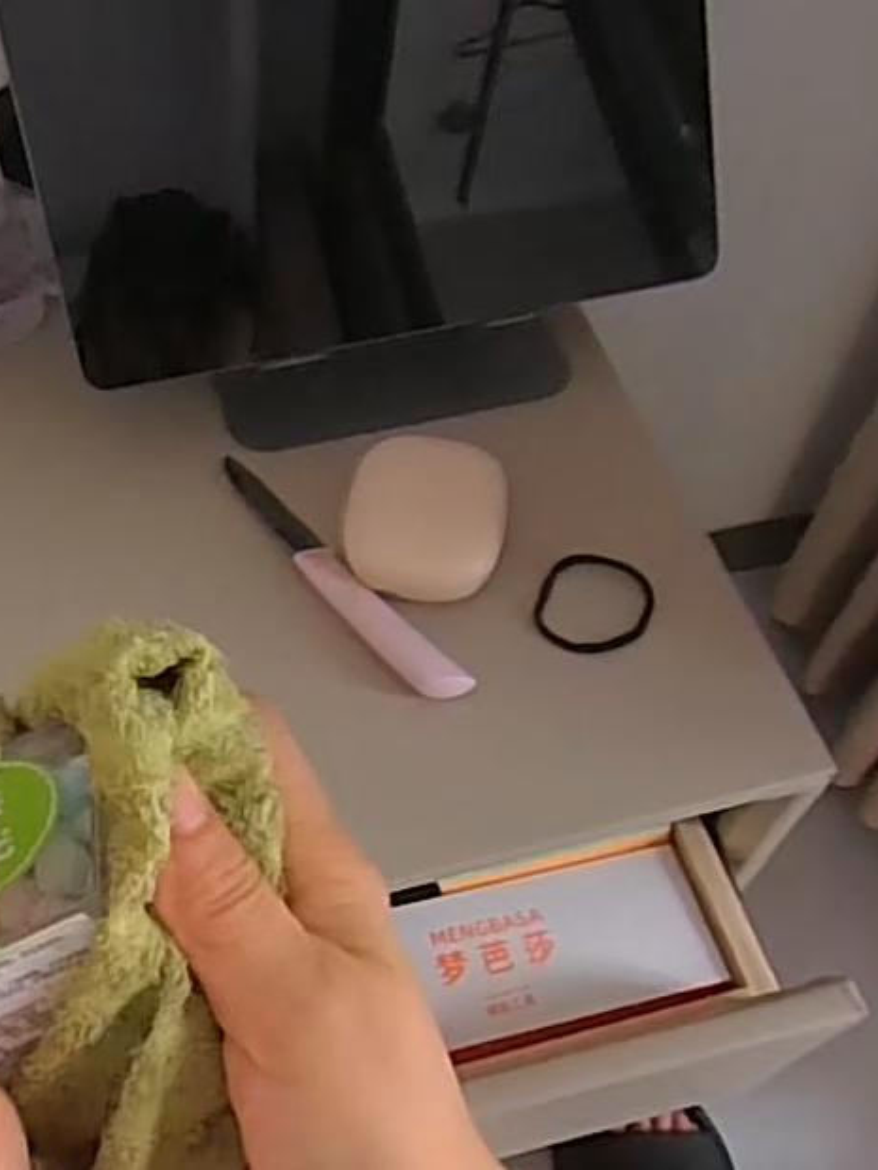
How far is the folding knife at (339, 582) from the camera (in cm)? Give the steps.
Opposite edges: (222, 468), (464, 696)
Actual span parallel to the image plane ≈ 14.2 cm
Span in pixels = √((464 − 222)² + (696 − 468)²) = 332 px
Focal length ≈ 1110 px
Depth = focal length × actual span ÷ span in pixels = 1110 × 14.2 ÷ 332 = 47.5 cm
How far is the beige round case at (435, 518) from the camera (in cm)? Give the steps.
Opposite edges: (423, 434), (423, 603)
Actual span parallel to the image plane ≈ 7.1 cm
Span in pixels = 603 − 434 = 169 px
Depth = focal length × actual span ÷ span in pixels = 1110 × 7.1 ÷ 169 = 46.6 cm
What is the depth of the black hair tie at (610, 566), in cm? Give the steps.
Opposite edges: (533, 604), (656, 604)
Actual span parallel to the image plane ≈ 5.2 cm
Span in pixels = 656 − 533 = 123 px
Depth = focal length × actual span ÷ span in pixels = 1110 × 5.2 ÷ 123 = 46.9 cm
